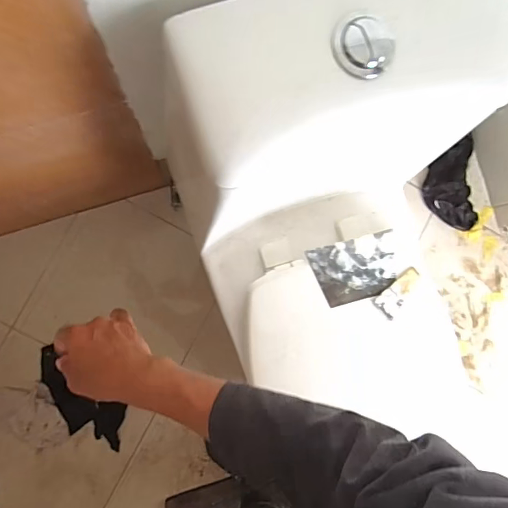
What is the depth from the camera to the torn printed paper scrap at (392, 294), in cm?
71.7
